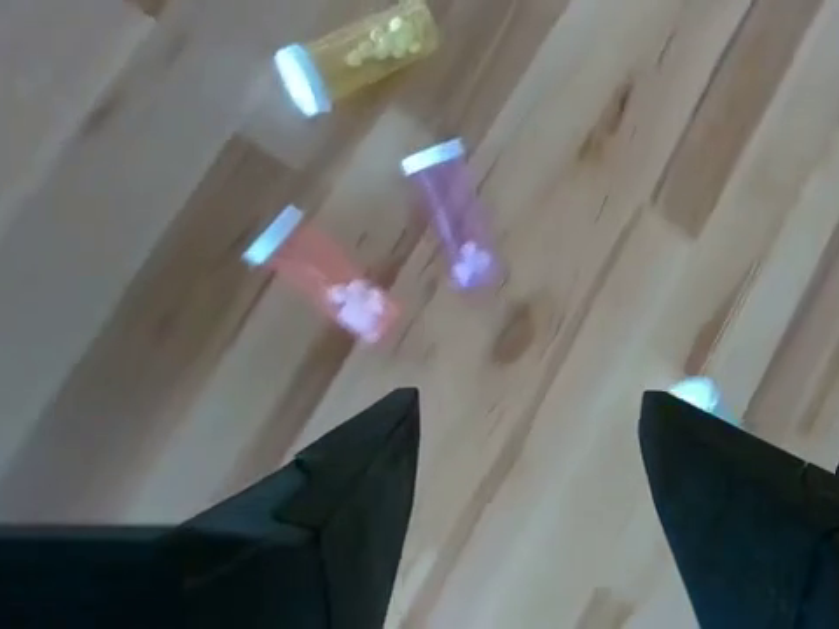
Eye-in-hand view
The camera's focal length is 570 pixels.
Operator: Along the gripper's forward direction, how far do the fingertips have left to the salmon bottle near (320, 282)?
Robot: 138 millimetres
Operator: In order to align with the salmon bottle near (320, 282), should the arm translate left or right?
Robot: left
